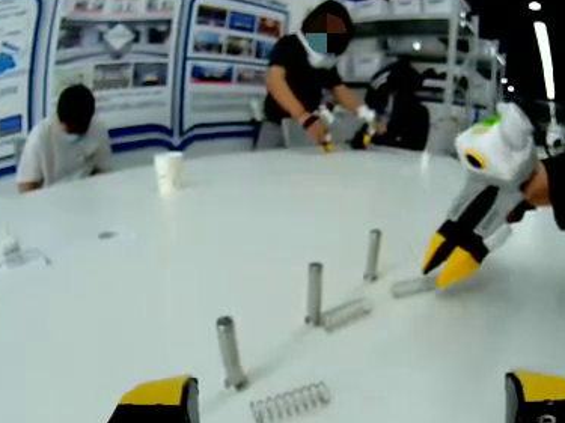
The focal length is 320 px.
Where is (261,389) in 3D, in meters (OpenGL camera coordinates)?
(-0.020, -0.124, -0.201)

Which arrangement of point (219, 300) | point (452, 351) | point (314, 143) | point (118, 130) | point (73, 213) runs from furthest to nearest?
1. point (118, 130)
2. point (314, 143)
3. point (73, 213)
4. point (219, 300)
5. point (452, 351)

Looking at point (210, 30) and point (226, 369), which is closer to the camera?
point (226, 369)

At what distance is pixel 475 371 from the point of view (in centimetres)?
19.5

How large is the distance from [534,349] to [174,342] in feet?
1.056

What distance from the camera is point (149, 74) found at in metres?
1.967

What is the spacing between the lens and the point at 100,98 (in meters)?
1.776

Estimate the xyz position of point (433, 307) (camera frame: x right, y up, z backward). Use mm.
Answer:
(150, -98, -286)

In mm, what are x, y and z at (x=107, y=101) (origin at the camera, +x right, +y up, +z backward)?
(-1197, 727, -1822)

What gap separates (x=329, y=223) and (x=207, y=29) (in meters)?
2.252

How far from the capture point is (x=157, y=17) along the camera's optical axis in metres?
1.832

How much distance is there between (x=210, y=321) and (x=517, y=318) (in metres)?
0.308

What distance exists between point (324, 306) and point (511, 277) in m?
0.257

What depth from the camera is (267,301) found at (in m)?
0.307

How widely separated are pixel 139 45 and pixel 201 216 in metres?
1.924

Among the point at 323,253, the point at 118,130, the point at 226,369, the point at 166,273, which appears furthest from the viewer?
the point at 118,130

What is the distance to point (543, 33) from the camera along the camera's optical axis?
272.5 centimetres

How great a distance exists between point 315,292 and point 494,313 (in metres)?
0.192

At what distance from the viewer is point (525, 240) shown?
44.9 cm

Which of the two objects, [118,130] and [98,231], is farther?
[118,130]

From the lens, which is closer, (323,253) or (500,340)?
(500,340)

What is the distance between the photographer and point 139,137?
2071 millimetres

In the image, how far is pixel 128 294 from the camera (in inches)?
12.26
